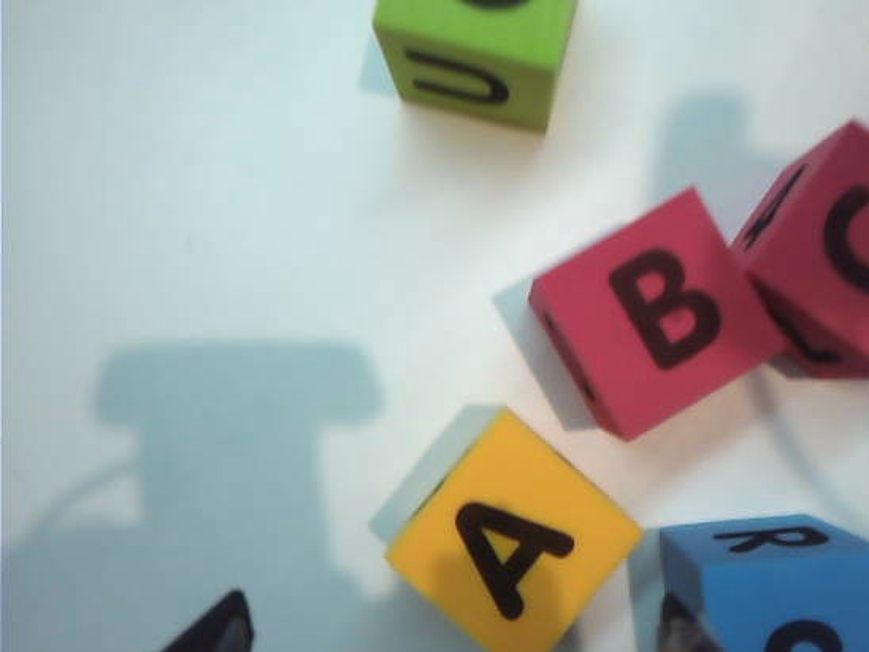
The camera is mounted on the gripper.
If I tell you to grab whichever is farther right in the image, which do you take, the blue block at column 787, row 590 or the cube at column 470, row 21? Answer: the blue block
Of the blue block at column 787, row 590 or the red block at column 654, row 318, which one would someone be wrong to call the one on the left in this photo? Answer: the blue block
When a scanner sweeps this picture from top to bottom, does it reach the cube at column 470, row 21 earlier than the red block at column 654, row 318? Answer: yes
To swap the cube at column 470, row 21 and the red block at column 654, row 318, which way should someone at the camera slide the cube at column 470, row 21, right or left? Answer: right
